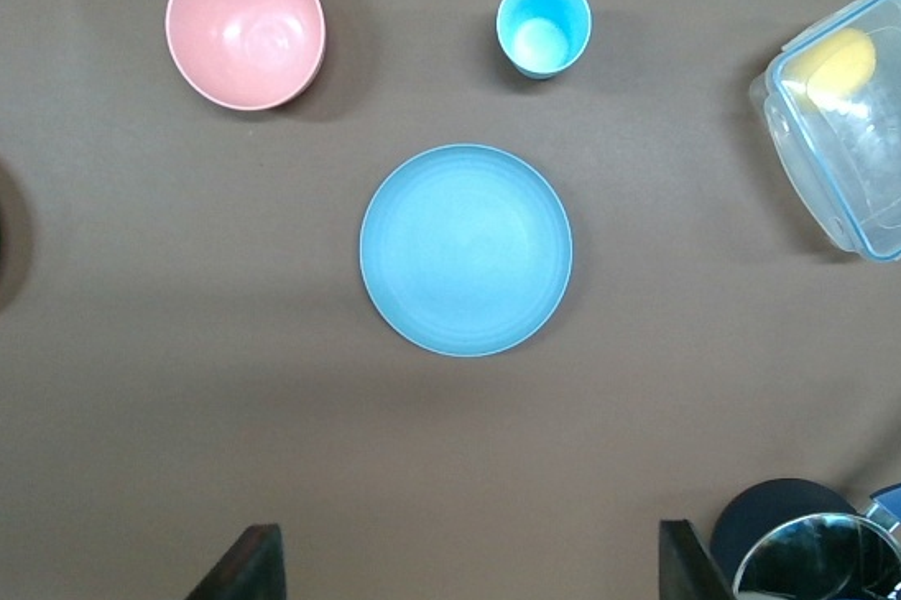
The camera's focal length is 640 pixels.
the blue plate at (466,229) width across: 8.0 in
